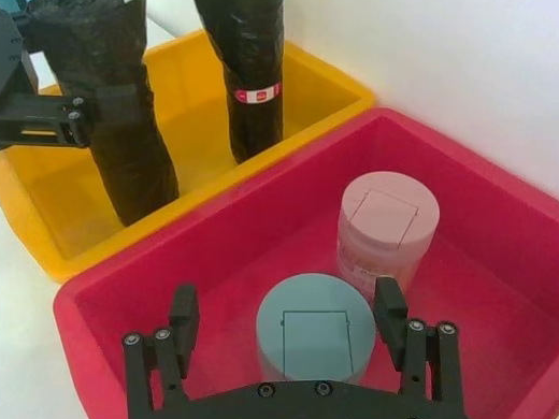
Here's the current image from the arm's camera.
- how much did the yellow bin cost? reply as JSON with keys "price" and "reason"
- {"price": null, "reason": "can't tell the price from the photo"}
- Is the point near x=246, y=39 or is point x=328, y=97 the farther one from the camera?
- Point x=328, y=97
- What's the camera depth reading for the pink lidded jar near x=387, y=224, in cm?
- 20.8 cm
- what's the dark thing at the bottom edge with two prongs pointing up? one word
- gripper
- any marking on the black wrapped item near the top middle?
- It has a red and white band or label around it.
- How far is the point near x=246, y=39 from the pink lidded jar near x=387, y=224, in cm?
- 14.1 cm
